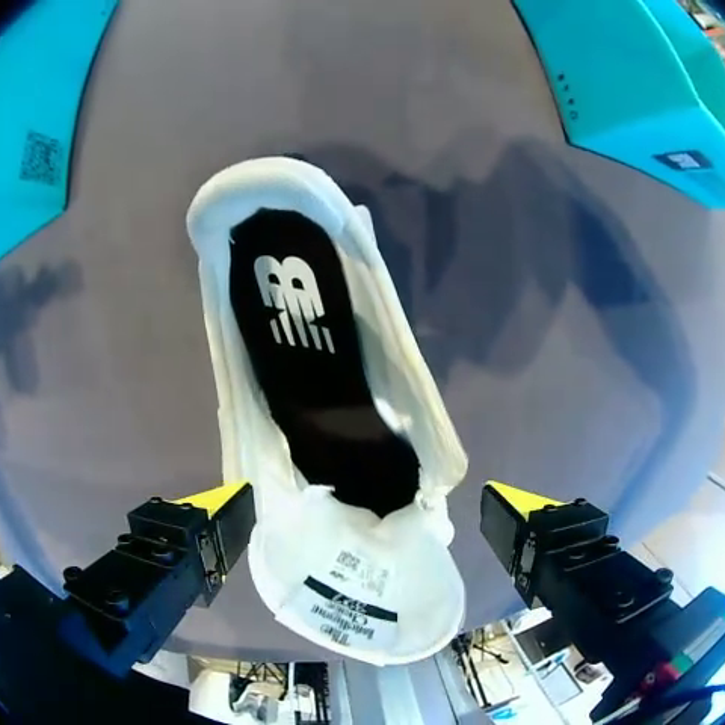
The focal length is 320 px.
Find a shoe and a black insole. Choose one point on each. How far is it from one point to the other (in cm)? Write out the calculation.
Shoe: pixel (323, 384), depth ≈ 17.2 cm
Black insole: pixel (290, 293), depth ≈ 15.1 cm
Difference across the image ≈ 4.8 cm
Depth difference = 17.2 - 15.1 = 2.1 cm
Total distance = √(difference across the image² + depth difference²) = √(4.8² + 2.1²) = 5.2 cm
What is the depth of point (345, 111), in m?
0.155
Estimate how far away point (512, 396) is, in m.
0.236
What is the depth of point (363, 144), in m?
0.165
